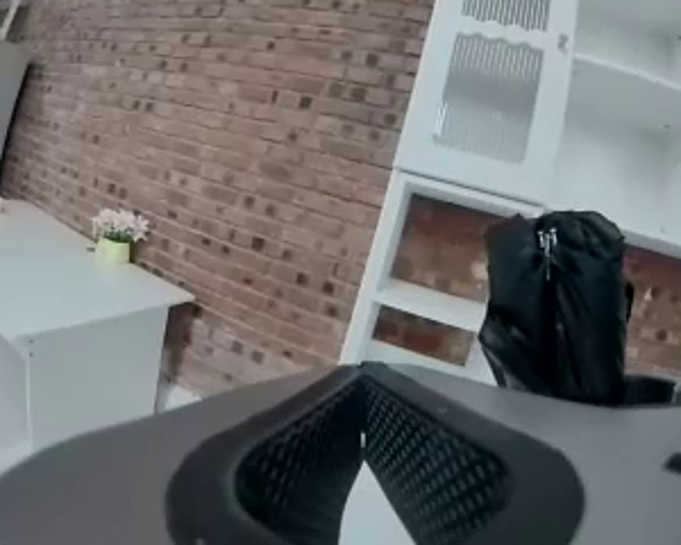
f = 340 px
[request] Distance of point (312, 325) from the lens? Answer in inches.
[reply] 41.4 in
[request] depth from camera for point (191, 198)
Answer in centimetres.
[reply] 109.9 cm
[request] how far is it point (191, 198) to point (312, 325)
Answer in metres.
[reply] 0.584 m
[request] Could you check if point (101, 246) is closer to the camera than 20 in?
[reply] No
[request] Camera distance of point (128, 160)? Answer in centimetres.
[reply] 116.1 cm
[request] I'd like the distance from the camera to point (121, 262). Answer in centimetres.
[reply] 112.7 cm
